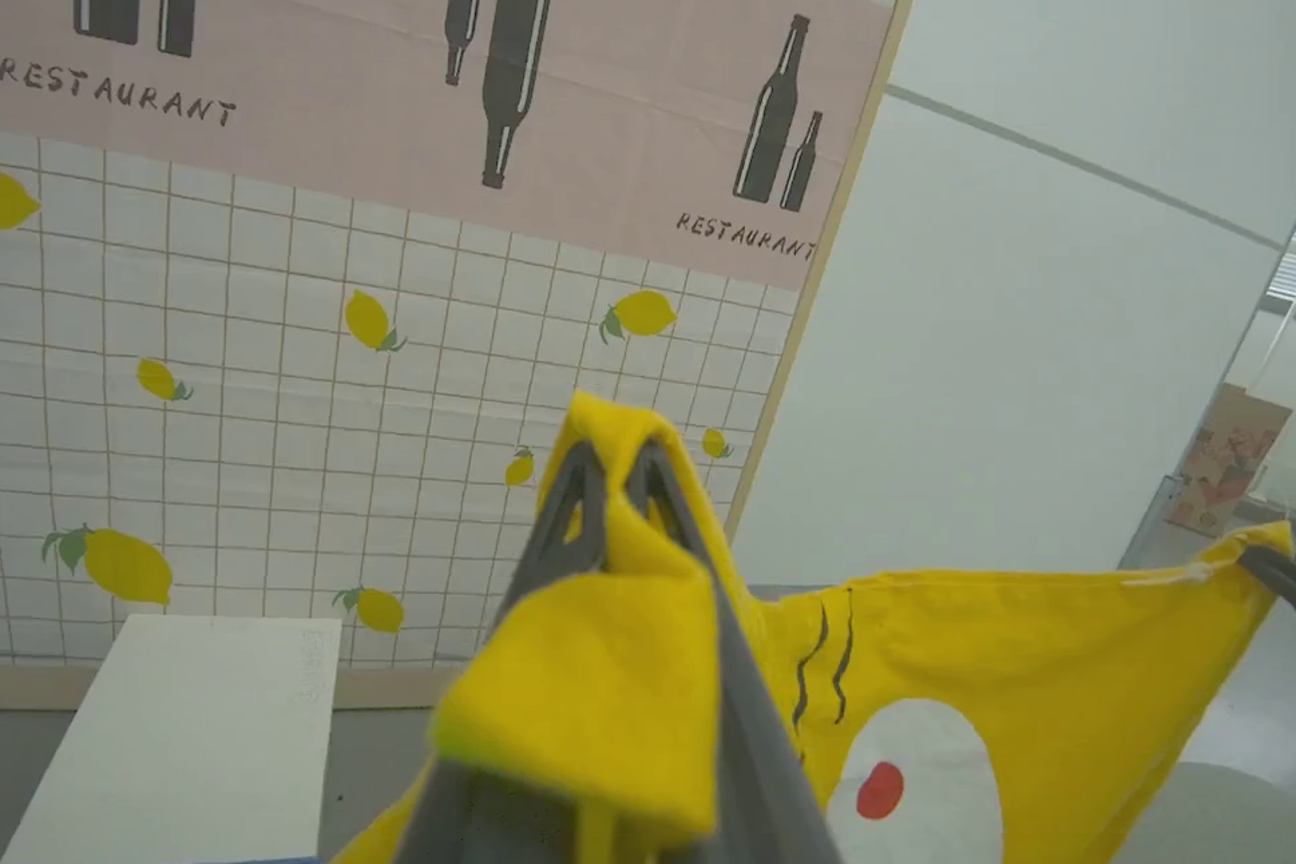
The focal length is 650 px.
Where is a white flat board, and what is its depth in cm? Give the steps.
Location: (189, 745)
Edges: (53, 753), (326, 761)
Span in pixels = √((326 - 53)² + (761 - 753)²) = 273 px
True span ≈ 22.3 cm
Depth = focal length × true span / span in pixels = 650 × 22.3 / 273 = 53.1 cm
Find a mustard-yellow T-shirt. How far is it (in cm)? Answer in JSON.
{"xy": [1017, 625], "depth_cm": 25.4}
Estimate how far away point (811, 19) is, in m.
0.64
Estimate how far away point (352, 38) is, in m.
0.54
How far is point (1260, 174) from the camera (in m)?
1.14
